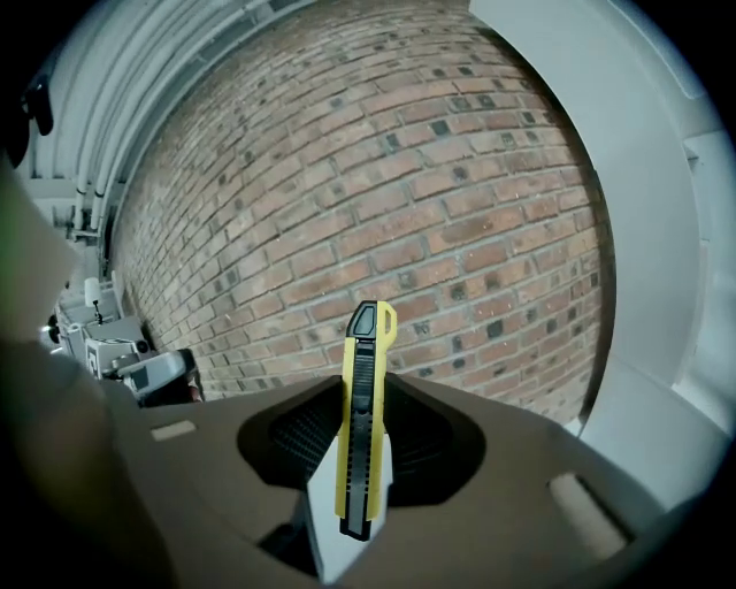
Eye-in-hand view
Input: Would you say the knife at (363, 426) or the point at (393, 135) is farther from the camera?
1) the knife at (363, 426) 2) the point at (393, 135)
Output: 2)
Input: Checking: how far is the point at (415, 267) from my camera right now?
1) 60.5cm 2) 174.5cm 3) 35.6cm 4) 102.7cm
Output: 3)
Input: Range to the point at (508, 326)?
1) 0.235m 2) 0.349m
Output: 2)
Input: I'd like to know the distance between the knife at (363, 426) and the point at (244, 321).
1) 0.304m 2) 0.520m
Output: 2)
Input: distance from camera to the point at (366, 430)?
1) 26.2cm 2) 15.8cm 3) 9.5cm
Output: 3)
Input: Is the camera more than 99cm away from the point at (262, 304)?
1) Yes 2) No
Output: 2)
